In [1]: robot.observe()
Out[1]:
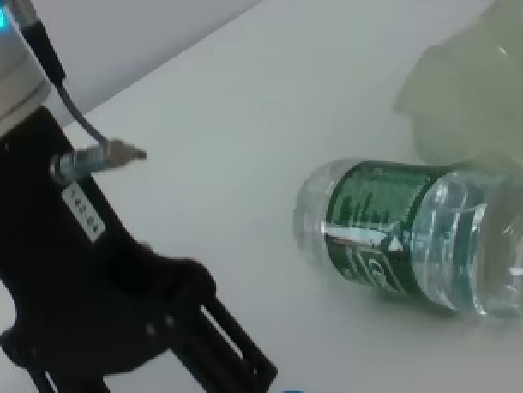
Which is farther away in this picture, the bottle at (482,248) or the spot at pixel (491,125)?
spot at pixel (491,125)
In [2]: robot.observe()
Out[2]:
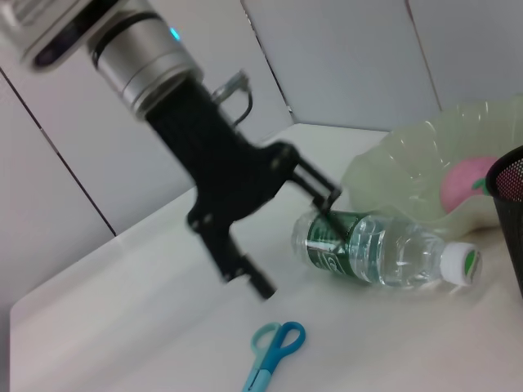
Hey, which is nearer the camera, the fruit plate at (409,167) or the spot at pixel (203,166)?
spot at pixel (203,166)
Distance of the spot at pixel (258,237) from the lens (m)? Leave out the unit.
0.632
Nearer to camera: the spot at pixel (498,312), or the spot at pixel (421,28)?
spot at pixel (498,312)
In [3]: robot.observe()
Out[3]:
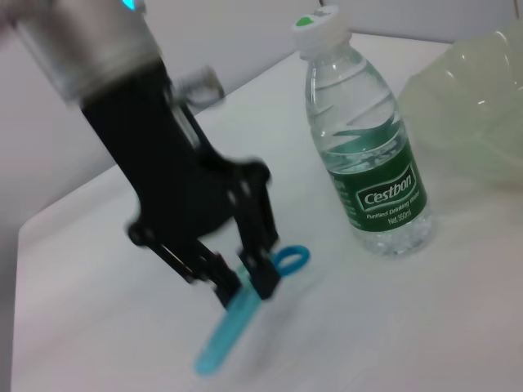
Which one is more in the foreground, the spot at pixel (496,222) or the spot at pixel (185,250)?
spot at pixel (185,250)
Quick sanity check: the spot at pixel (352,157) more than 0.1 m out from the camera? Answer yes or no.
Yes
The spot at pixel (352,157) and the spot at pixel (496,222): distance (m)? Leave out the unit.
0.119
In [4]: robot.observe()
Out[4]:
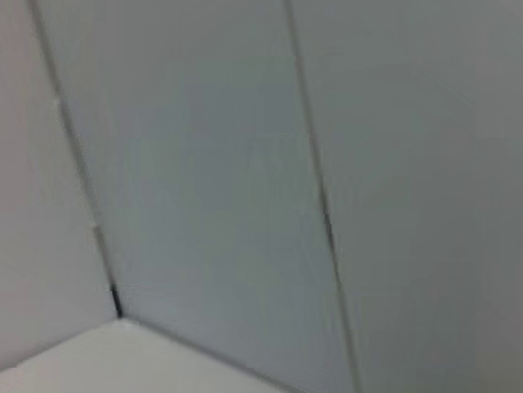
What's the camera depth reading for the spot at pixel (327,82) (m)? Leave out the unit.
0.484
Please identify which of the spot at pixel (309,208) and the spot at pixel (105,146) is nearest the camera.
spot at pixel (309,208)
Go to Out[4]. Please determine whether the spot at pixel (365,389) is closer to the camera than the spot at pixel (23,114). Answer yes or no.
Yes
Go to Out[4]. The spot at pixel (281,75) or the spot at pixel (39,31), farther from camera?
spot at pixel (39,31)
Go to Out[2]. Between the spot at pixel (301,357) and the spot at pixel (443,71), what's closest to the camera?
spot at pixel (301,357)
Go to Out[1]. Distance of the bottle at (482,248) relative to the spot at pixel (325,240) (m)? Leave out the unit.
0.088
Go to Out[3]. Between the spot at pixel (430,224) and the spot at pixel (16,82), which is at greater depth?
spot at pixel (16,82)
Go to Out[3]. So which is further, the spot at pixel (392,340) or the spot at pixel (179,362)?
spot at pixel (179,362)
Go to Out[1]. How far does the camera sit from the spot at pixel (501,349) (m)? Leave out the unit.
0.432
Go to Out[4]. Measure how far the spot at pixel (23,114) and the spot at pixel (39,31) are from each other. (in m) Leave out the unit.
0.090
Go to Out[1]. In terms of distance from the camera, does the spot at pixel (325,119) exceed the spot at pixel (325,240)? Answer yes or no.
Yes
